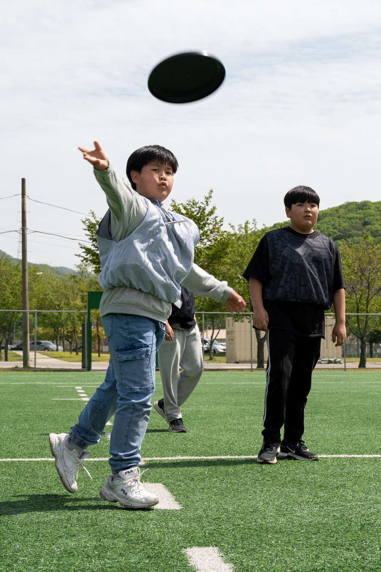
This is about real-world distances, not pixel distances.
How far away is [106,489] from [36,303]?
51223mm

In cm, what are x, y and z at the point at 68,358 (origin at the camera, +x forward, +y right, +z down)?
(2862, -595, 353)

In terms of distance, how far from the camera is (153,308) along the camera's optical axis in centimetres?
305

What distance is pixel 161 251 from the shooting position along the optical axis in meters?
3.08

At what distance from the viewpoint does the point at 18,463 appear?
404 centimetres

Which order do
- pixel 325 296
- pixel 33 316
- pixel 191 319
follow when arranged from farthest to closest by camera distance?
pixel 33 316
pixel 191 319
pixel 325 296

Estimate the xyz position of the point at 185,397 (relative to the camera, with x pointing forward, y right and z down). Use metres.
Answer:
(5.99, -0.05, 1.14)

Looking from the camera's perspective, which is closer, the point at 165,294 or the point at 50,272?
the point at 165,294

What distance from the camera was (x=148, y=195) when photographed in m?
3.31

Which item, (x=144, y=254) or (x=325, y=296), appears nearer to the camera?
(x=144, y=254)

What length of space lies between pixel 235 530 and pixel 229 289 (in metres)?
1.52

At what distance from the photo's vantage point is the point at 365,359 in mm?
27859

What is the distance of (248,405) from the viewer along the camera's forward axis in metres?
8.16

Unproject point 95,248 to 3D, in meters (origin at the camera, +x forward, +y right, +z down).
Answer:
(25.28, -4.09, -1.62)

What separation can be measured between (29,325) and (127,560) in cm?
2268

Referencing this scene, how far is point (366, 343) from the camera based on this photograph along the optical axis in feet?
96.8

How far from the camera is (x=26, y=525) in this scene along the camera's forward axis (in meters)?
2.59

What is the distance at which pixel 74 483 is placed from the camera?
3.11 m

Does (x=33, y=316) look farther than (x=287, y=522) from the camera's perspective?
Yes

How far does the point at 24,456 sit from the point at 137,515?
182 cm

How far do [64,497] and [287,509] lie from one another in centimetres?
118

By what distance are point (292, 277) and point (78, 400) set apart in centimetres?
530

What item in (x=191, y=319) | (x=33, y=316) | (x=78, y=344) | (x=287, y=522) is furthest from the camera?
(x=78, y=344)
